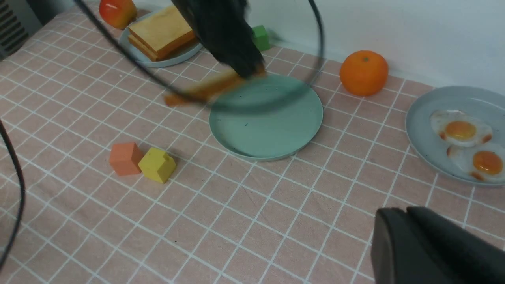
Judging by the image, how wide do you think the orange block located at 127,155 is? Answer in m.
0.050 m
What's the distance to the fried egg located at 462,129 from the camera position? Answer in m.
0.565 m
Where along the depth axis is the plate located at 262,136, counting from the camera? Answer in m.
0.602 m
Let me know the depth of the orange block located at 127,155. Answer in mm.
545 mm
